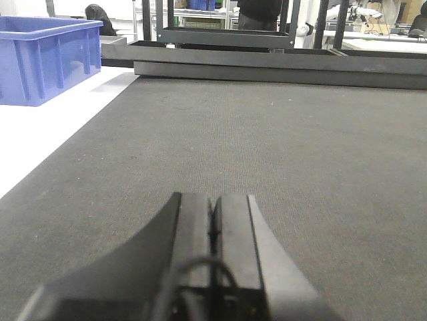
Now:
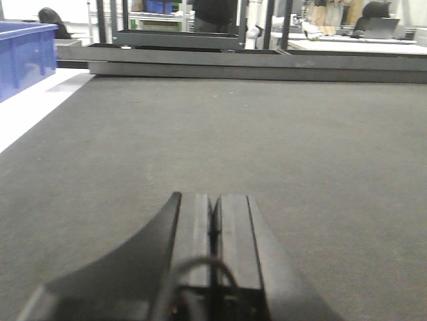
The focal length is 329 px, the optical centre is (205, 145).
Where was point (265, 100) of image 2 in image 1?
[327, 109]
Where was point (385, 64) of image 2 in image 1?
out of view
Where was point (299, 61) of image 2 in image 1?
[366, 64]
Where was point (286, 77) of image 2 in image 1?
[347, 82]
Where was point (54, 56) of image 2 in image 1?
[99, 54]
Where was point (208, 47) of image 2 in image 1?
[255, 45]
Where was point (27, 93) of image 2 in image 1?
[71, 93]
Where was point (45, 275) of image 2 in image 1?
out of view
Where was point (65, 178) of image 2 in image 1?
[106, 200]
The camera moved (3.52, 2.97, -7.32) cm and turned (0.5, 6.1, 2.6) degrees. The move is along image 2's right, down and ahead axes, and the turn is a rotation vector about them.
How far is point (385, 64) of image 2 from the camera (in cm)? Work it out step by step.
Match in image 1: out of view, so can't triangulate
Estimated depth ≈ 108.7 cm
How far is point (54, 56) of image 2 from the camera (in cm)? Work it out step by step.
Match in image 1: (99, 54)
Lens distortion: small
Without the rotation = (99, 54) rotated by (-0.5, -6.1, -2.6) degrees = (55, 59)
Disparity in y = 59 - 56 = 3 px, too small to triangulate
Estimated depth ≈ 118.5 cm
